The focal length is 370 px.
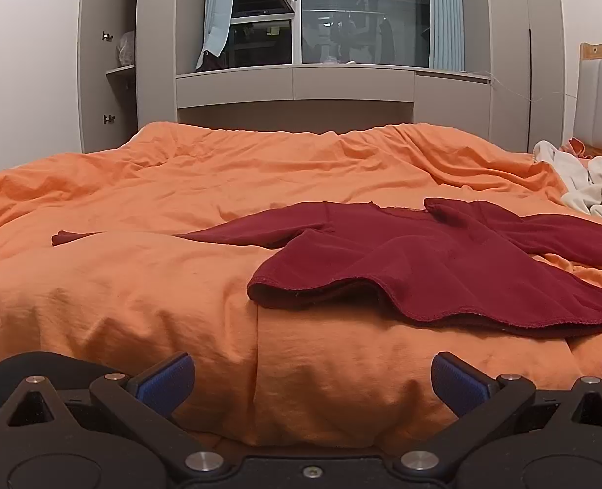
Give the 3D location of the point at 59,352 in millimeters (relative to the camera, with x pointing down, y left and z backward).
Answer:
(79, 187, -228)

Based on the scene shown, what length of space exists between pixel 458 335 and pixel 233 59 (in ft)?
9.100

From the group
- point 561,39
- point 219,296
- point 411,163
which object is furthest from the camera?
point 561,39

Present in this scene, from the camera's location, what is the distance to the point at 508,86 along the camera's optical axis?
1.735 meters

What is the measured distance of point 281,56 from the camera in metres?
2.482

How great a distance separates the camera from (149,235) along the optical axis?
37.1cm

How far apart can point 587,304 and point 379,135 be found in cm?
96.3

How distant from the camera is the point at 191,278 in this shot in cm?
29.4

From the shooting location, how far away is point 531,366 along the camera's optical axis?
19.8 cm

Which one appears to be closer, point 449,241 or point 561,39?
point 449,241

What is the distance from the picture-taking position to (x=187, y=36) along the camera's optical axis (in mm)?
1943

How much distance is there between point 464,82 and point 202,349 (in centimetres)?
206.6

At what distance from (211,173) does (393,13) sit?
2.305 meters

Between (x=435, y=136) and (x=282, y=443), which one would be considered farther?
(x=435, y=136)

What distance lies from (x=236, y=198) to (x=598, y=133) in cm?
150.5

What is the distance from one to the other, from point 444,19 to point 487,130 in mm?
895

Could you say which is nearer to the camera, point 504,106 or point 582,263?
point 582,263

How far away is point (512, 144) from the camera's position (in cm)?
184.7

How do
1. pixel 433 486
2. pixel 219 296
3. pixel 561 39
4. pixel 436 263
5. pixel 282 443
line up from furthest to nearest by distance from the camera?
pixel 561 39 > pixel 436 263 > pixel 219 296 > pixel 282 443 > pixel 433 486

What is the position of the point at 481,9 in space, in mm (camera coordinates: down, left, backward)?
(-1458, -1068, -1694)

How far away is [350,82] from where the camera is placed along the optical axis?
1845 millimetres

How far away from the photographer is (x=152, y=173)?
1.092m

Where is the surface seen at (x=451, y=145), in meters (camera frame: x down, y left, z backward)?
(-0.307, -0.453, -1.020)
